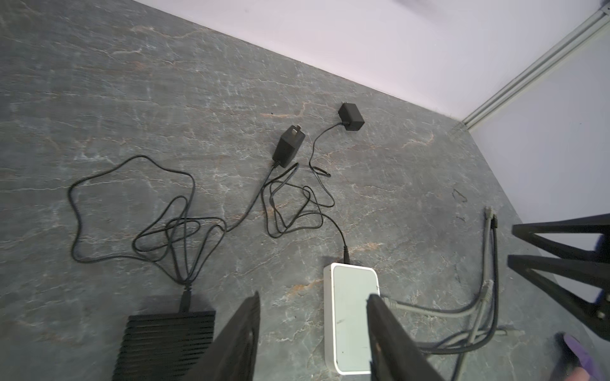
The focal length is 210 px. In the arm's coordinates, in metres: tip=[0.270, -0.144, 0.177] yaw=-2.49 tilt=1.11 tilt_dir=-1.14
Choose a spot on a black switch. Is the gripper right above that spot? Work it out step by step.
Black switch: pixel (165, 343)
Where the gripper would land: (241, 331)
Error right in the image: about -0.063 m
Error up in the image: about -0.010 m
Image right, in the arm's axes = (cos(yaw), sin(yaw)) = (cos(-2.49), sin(-2.49)) = (-0.795, -0.606)
Image up, in the arm's axes = (-sin(yaw), cos(yaw)) = (0.606, -0.795)
Move = error right * image right + error up * image up = -0.063 * (-0.795, -0.606) + (-0.010) * (0.606, -0.795) = (0.044, 0.046) m
New position = tip + move = (0.270, -0.144) + (0.044, 0.046) = (0.314, -0.098) m
Distance to move = sqrt(0.044^2 + 0.046^2) = 0.064 m
Lined up (within 0.02 m)? 0.064 >= 0.02, so no
